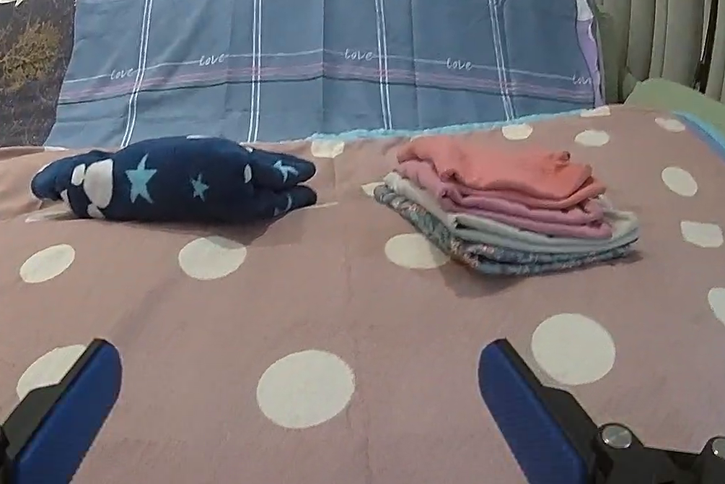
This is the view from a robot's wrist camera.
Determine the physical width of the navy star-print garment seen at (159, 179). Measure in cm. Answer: 9.8 cm, roughly.
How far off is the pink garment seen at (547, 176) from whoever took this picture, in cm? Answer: The camera is 42.4 cm from the pink garment seen at (547, 176).
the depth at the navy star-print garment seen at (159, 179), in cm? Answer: I'd say 49.0 cm.
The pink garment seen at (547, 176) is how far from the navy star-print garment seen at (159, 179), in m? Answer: Estimated: 0.434 m.
